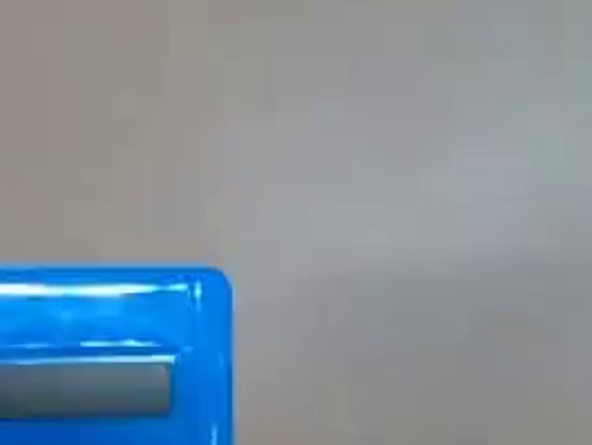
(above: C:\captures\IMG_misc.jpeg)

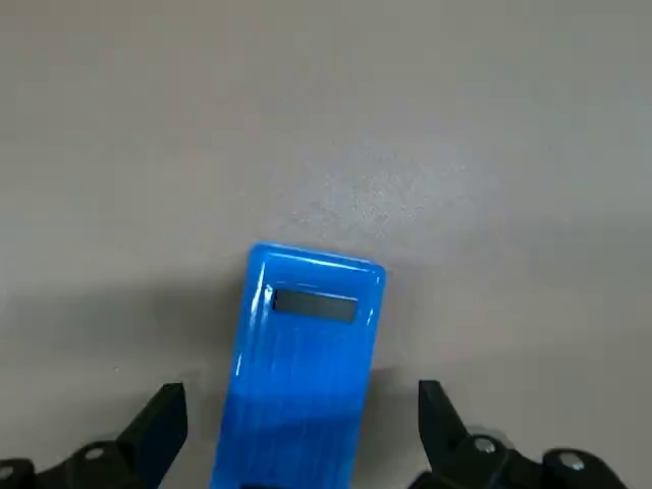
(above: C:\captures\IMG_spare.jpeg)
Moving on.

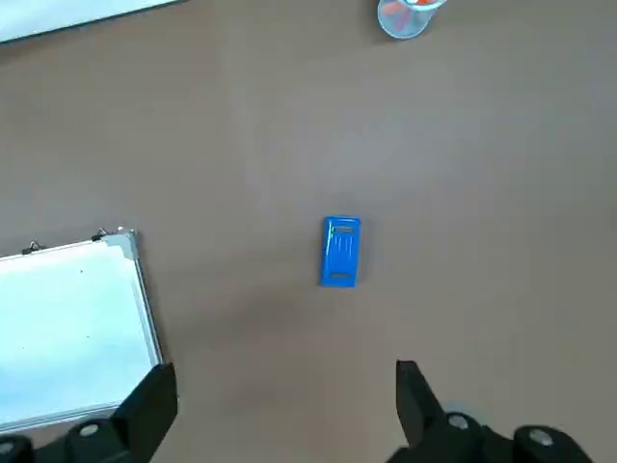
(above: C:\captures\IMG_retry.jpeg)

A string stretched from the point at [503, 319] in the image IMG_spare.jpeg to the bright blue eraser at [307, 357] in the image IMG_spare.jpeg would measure 10 cm.
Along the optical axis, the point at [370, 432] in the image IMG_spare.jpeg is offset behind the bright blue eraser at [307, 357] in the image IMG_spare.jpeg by 4 cm.
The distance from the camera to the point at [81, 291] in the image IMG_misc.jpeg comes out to 12 cm.
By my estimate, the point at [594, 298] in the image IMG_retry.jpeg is 61 cm from the camera.
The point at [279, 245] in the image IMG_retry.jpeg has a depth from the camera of 61 cm.
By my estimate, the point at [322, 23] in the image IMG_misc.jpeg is 29 cm from the camera.
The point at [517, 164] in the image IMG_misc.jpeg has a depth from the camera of 29 cm.
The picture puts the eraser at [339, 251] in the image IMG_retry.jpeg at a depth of 57 cm.
